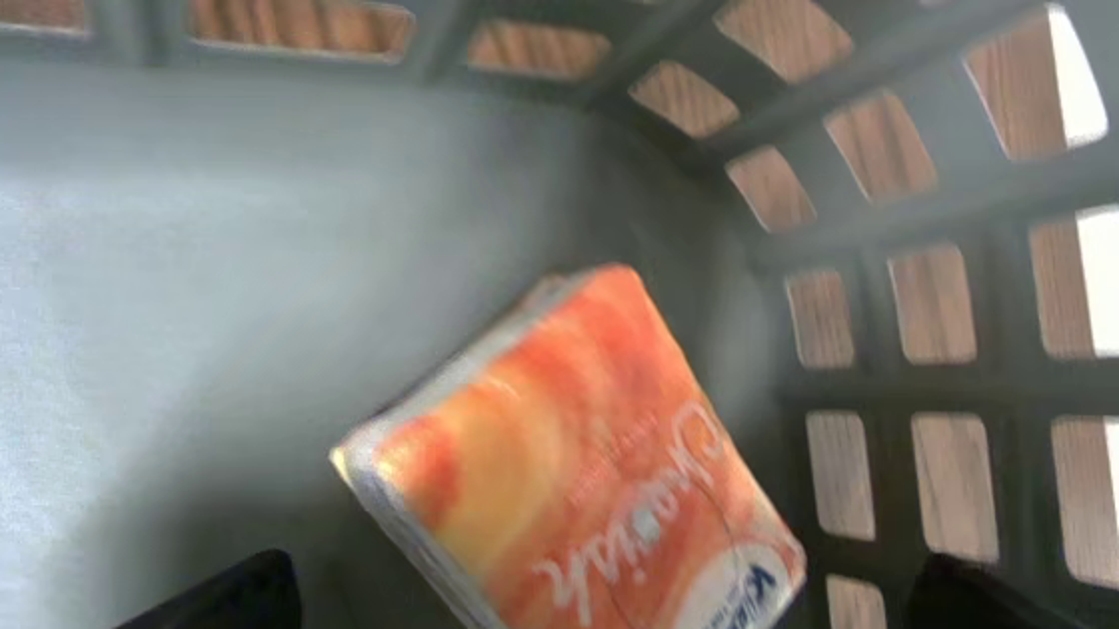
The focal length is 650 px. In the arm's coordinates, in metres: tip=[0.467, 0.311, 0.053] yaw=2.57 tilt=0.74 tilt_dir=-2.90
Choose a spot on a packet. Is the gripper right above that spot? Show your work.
Packet: pixel (548, 476)
Spot straight below the gripper: (581, 583)
Gap right in the image ~ -0.005 m
Gap up in the image ~ 0.016 m
Image right, in the arm's axes = (cos(yaw), sin(yaw)) = (cos(2.57), sin(2.57)) = (-0.841, 0.541)
Image up, in the arm's axes = (-sin(yaw), cos(yaw)) = (-0.541, -0.841)
Move = gap right * image right + gap up * image up = -0.005 * (-0.841, 0.541) + 0.016 * (-0.541, -0.841) = (-0.004, -0.016) m
New position = tip + move = (0.467, 0.311) + (-0.004, -0.016) = (0.463, 0.295) m
Length of the move = sqrt((-0.004)**2 + (-0.016)**2) = 0.016 m
Lined up (within 0.02 m)? 0.016 < 0.02, so yes
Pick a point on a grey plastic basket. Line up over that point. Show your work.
Grey plastic basket: pixel (256, 220)
Spot straight below the gripper: (581, 583)
Gap right in the image ~ -0.044 m
Gap up in the image ~ 0.055 m
Image right, in the arm's axes = (cos(yaw), sin(yaw)) = (cos(2.57), sin(2.57)) = (-0.841, 0.541)
Image up, in the arm's axes = (-sin(yaw), cos(yaw)) = (-0.541, -0.841)
Move = gap right * image right + gap up * image up = -0.044 * (-0.841, 0.541) + 0.055 * (-0.541, -0.841) = (0.007, -0.070) m
New position = tip + move = (0.467, 0.311) + (0.007, -0.070) = (0.474, 0.241) m
Length of the move = sqrt(0.007**2 + (-0.070)**2) = 0.070 m
Already lined up (within 0.02 m)? 0.070 >= 0.02, so no
